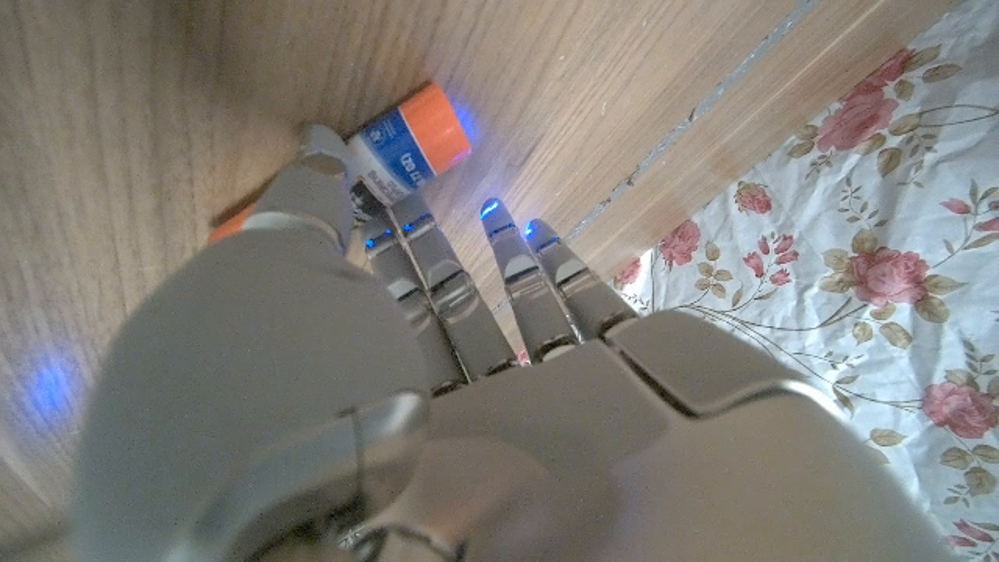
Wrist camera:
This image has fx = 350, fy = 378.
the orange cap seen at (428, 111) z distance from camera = 0.13 m
